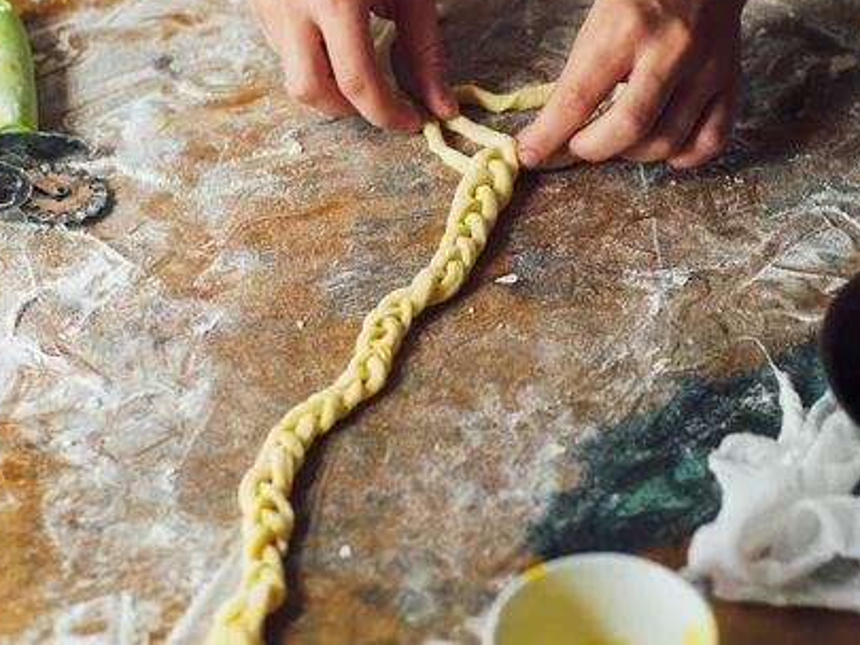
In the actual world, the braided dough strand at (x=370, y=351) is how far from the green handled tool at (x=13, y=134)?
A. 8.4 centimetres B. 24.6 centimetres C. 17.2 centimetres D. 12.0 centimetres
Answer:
B
